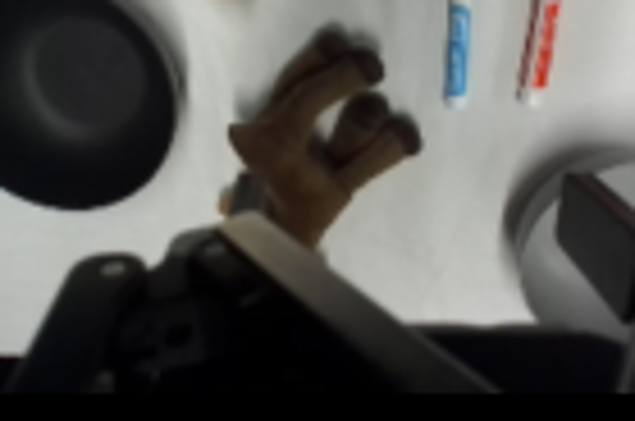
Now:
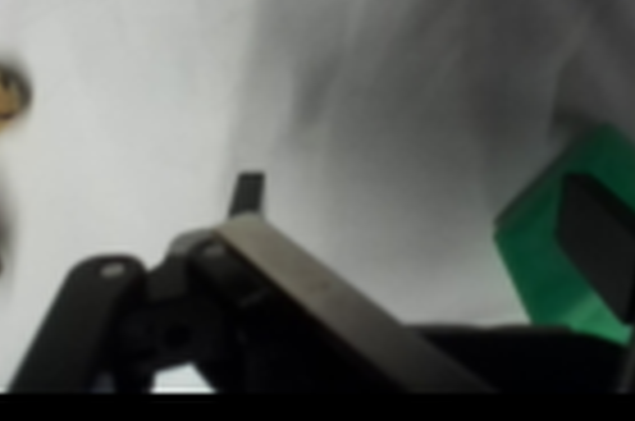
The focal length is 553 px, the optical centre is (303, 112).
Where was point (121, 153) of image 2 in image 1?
out of view
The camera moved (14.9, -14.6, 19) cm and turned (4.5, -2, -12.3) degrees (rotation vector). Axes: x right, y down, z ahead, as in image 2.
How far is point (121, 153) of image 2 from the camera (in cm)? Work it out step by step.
In image 1: out of view, so can't triangulate
Depth ~ 21.9 cm
